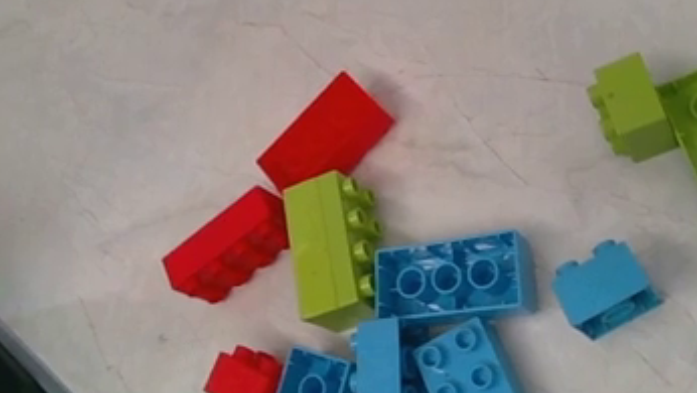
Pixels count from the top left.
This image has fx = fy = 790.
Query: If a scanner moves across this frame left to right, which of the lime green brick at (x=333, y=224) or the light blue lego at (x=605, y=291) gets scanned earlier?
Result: the lime green brick
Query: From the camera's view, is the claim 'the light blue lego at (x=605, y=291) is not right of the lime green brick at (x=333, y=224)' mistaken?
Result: yes
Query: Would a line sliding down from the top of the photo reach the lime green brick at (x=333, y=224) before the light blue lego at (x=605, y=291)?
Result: yes
